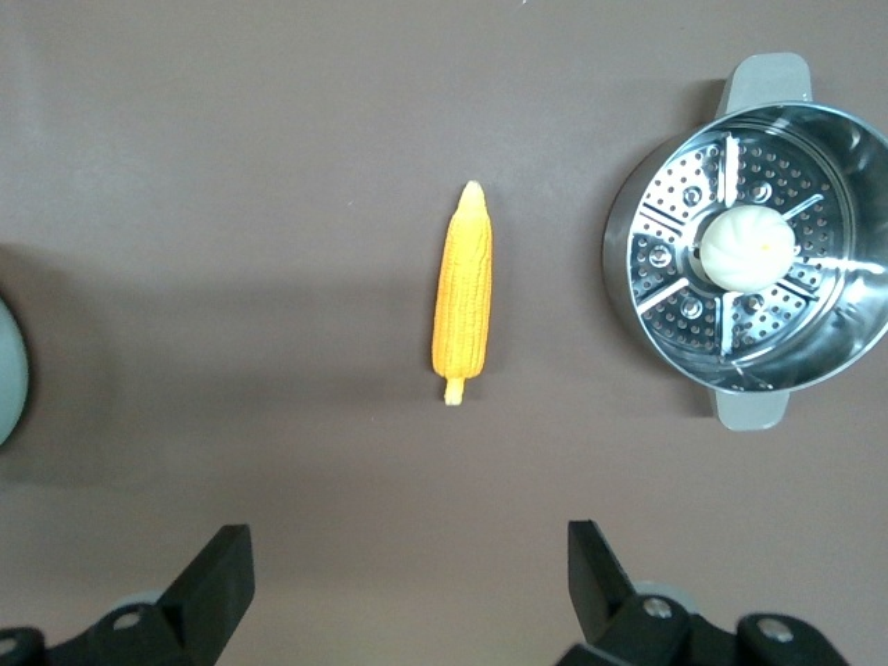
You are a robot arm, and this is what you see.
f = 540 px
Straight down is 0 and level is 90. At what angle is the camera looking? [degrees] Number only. 12
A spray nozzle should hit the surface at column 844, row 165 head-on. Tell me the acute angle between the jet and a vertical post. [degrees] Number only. 77
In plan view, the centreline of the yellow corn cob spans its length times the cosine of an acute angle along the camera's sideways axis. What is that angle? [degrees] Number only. 86
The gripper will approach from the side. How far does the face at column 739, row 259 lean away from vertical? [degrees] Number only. 61
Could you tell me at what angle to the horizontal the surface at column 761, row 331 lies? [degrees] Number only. 2
